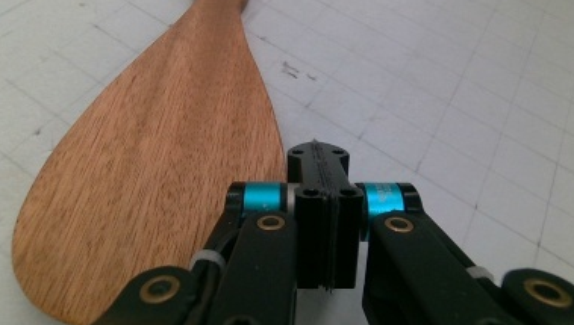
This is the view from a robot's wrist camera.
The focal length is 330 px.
Between point (176, 157) and point (84, 295), which is nearer the lens? -> It looks like point (84, 295) is nearer.
For this image, is point (11, 306) less than 20 cm away from the camera? (yes/no) -> Yes.
Is point (300, 68) set back farther from the camera than point (59, 138)? (yes/no) -> Yes.
Taking 5 cm as the threshold, is the blade @ (152, 171) beyond it from the camera? (yes/no) -> Yes.
As seen in the photo, which lies farther from the camera: point (17, 185) or point (436, 127)? -> Point (436, 127) is deeper.
How far would I have to move to get from the blade @ (152, 171) to point (436, 127) in a straight line? -> Best guess: 10.9 cm.
How far are point (11, 306) and point (59, 138) from each other? -> About 5.3 cm apart.
